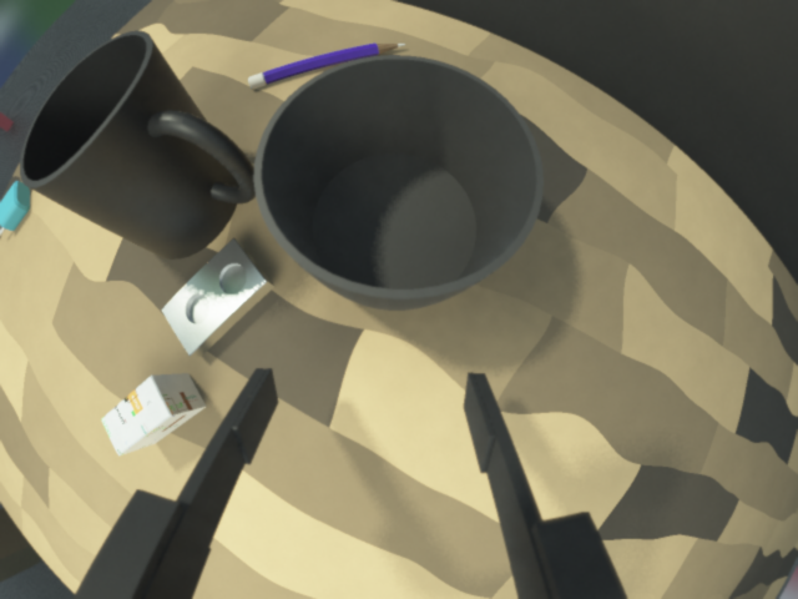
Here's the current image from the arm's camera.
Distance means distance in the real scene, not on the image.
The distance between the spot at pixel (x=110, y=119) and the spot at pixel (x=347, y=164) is 13.1 cm.
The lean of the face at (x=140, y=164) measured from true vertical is 0 degrees.
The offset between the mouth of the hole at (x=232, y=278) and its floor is 0.4 cm.
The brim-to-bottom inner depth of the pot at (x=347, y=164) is 7.0 cm.
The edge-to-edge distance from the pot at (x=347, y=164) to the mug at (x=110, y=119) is 1.0 cm.
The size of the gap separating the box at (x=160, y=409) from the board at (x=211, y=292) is 1.4 cm.
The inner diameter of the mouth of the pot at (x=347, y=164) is 10.2 cm.
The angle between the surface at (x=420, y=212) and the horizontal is 0 degrees.
